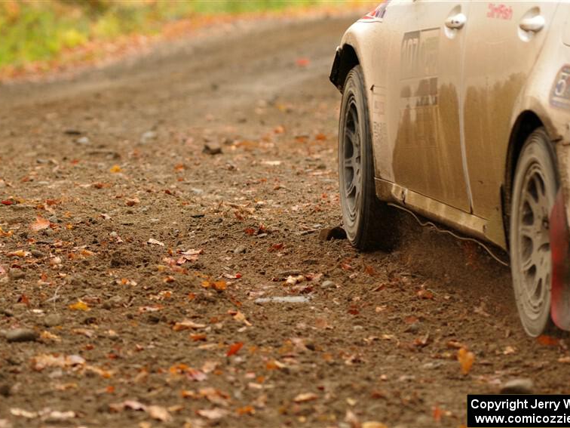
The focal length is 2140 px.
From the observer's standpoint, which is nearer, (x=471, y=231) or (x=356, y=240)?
(x=471, y=231)

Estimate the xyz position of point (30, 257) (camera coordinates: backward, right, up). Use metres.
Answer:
(-12.20, -1.45, -0.25)

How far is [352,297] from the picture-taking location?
36.4 feet

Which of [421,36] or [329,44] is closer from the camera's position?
[421,36]

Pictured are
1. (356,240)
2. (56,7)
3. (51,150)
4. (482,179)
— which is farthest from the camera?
(56,7)

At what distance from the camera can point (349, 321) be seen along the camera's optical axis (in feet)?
33.6

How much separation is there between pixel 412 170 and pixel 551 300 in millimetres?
2893

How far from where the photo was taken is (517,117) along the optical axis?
340 inches

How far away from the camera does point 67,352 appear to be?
9094mm

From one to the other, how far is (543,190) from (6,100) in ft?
77.6

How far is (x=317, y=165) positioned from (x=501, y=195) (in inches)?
425

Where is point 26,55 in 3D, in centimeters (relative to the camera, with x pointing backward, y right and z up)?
(-4419, -535, 327)

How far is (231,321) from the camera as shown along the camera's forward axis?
10.0m

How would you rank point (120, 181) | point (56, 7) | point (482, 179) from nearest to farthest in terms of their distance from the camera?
point (482, 179) < point (120, 181) < point (56, 7)

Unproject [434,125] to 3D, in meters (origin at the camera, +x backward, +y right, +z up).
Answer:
(-10.41, 0.73, 0.43)

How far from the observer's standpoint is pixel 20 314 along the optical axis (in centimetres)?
1008

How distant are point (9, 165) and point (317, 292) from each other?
9.27m

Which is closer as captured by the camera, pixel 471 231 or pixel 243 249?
pixel 471 231

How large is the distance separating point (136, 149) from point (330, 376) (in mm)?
14243

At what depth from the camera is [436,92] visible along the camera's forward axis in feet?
33.9

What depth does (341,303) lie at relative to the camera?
10.9 m

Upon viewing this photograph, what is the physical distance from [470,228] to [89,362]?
206 cm

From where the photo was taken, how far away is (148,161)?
69.0ft
